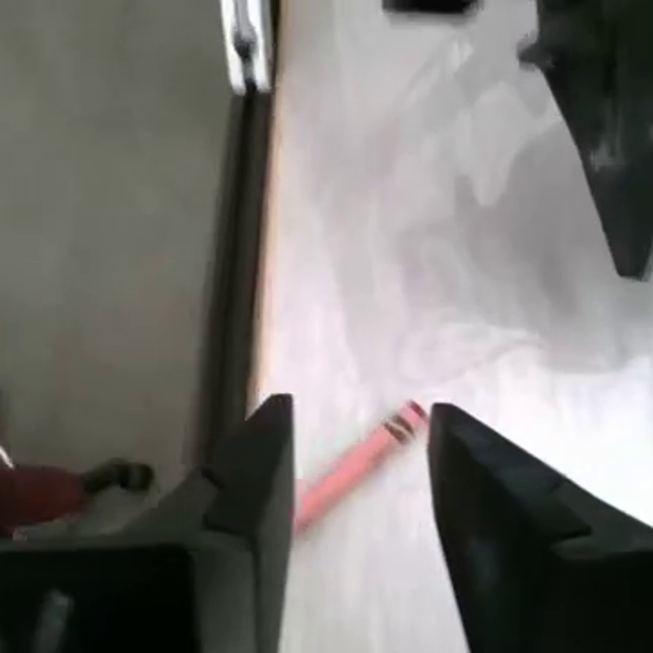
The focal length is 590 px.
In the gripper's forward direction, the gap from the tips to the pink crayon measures eleven centimetres.
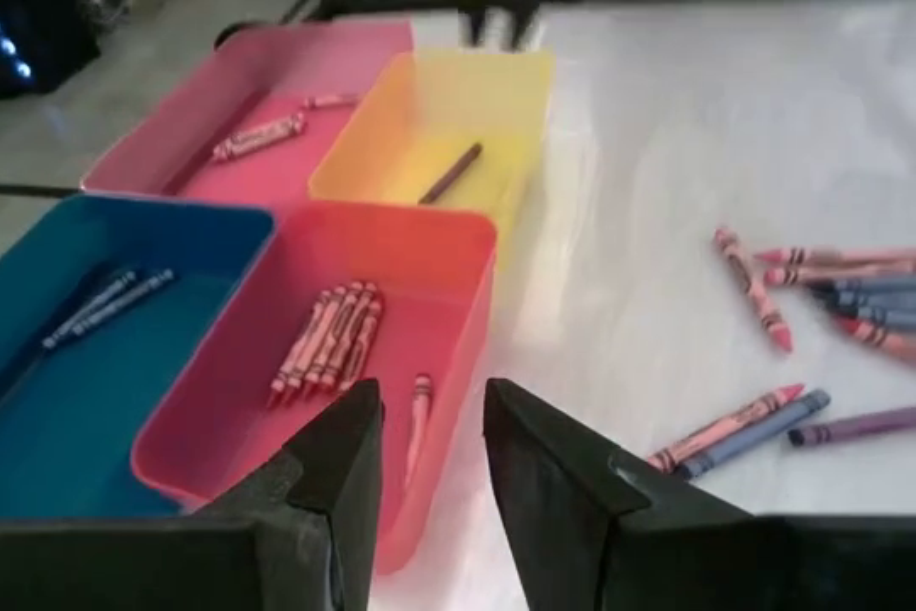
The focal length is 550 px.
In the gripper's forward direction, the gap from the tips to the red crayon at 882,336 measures sixteen centimetres.
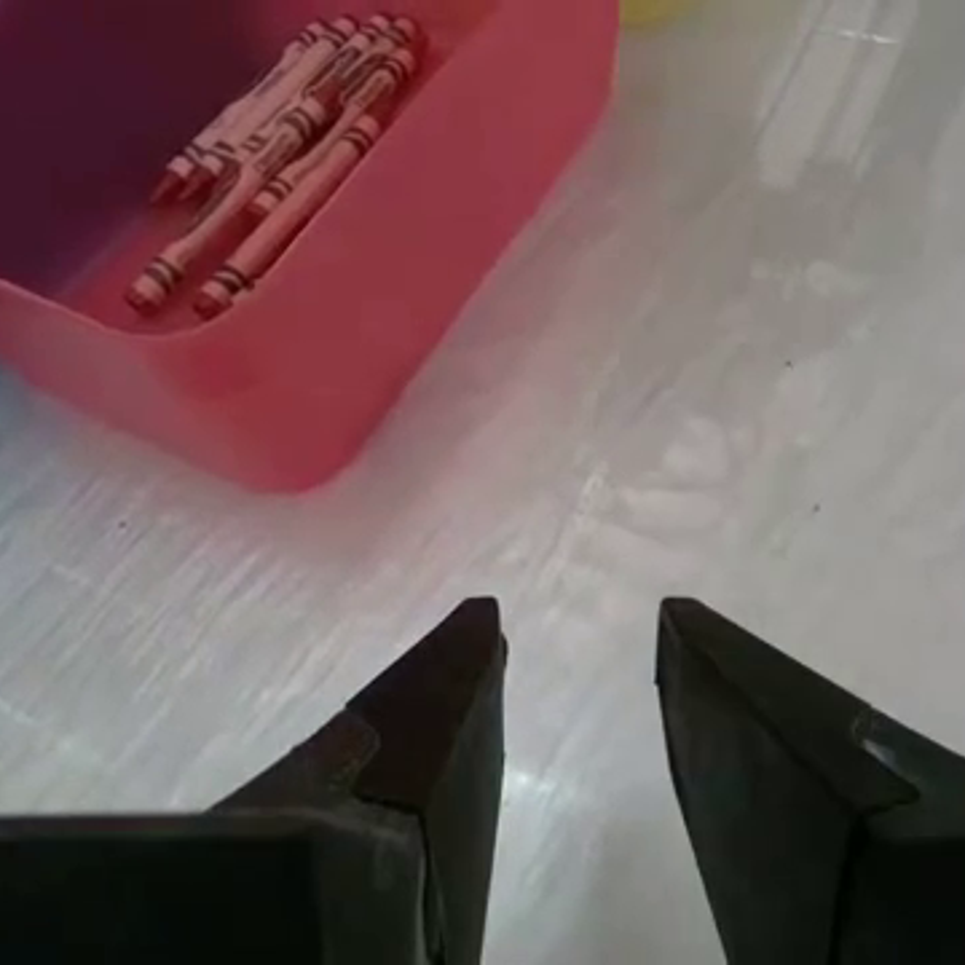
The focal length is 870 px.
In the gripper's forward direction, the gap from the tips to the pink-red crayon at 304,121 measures nineteen centimetres.
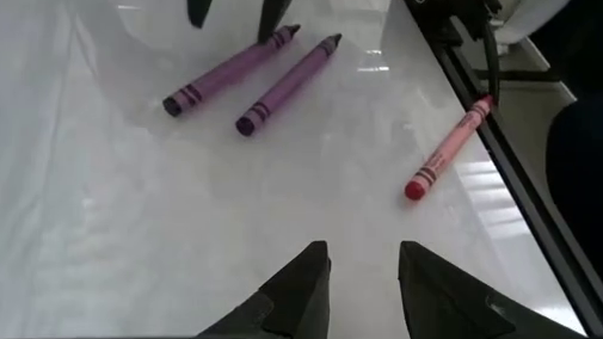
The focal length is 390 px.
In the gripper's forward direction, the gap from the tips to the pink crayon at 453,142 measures ten centimetres.
